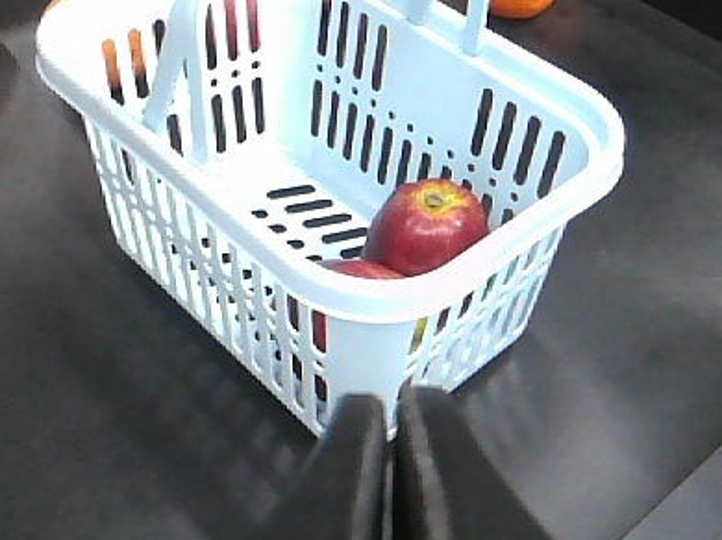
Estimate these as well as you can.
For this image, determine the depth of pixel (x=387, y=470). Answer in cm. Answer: Approximately 10.7 centimetres.
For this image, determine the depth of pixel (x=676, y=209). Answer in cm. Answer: Approximately 61.5 centimetres.
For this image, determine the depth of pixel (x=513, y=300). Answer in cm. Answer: Approximately 47.4 centimetres.
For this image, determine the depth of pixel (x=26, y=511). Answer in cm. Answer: Approximately 43.7 centimetres.
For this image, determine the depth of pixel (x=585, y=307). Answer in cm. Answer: Approximately 54.8 centimetres.
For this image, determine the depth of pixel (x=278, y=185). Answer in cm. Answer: Approximately 60.7 centimetres.
